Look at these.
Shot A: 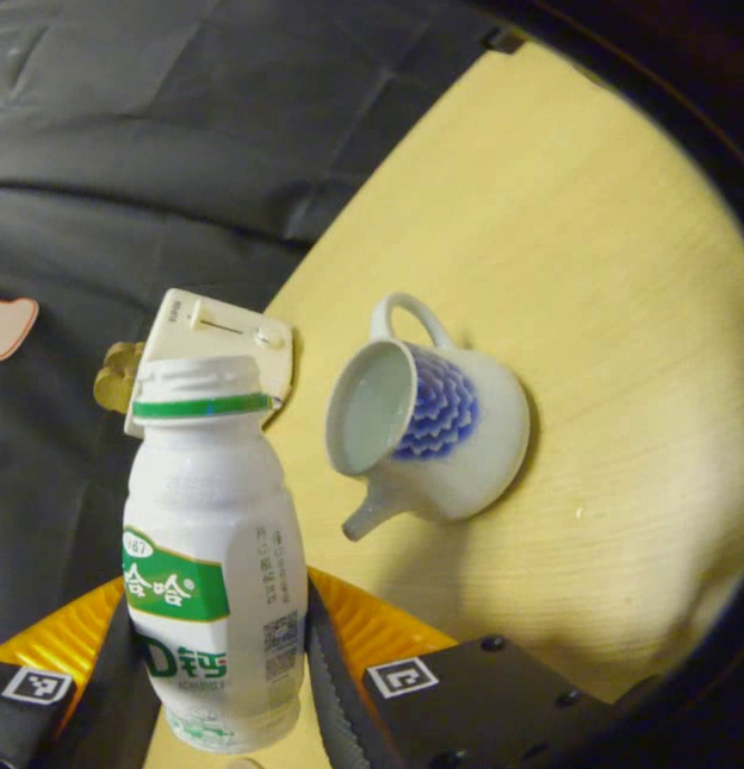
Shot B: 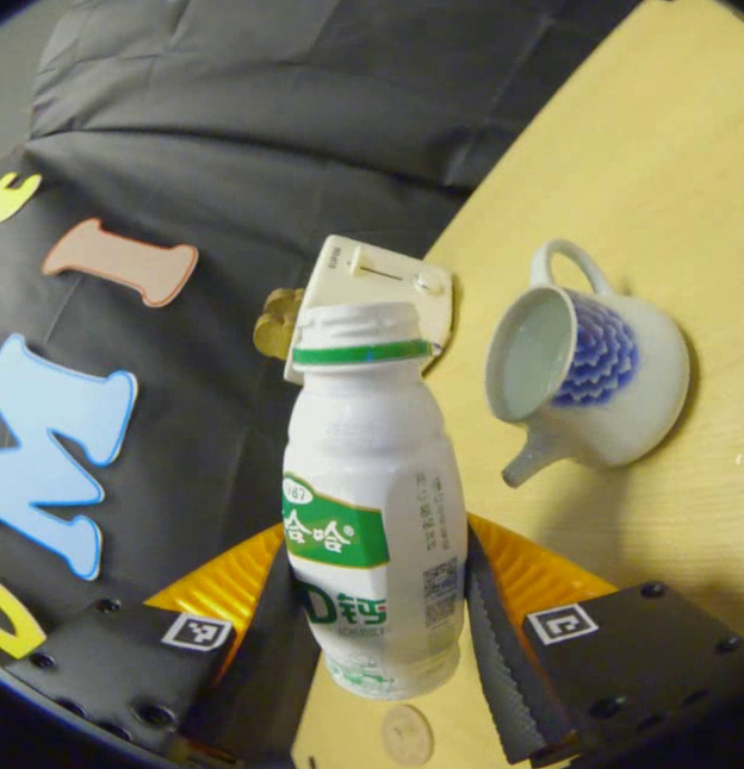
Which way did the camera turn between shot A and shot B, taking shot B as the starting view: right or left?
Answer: right
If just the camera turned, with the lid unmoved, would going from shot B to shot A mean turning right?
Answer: yes
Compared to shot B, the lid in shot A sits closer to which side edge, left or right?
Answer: left
